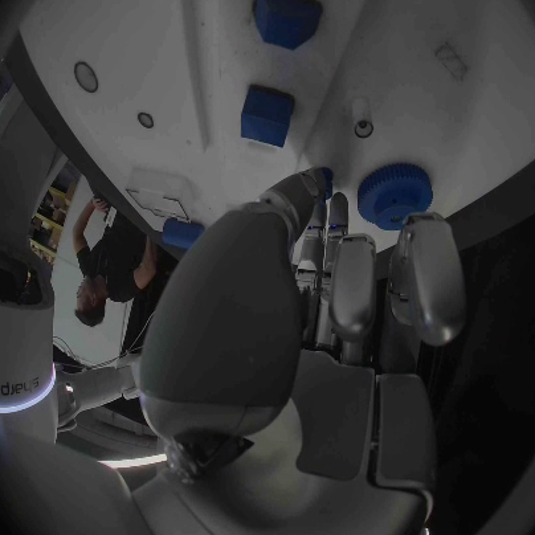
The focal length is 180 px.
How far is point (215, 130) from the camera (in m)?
0.107
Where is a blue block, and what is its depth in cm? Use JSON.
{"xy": [266, 113], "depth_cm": 7.0}
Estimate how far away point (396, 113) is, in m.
0.074
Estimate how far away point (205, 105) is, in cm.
8.9
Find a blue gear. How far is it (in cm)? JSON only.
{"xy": [392, 192], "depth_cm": 10.7}
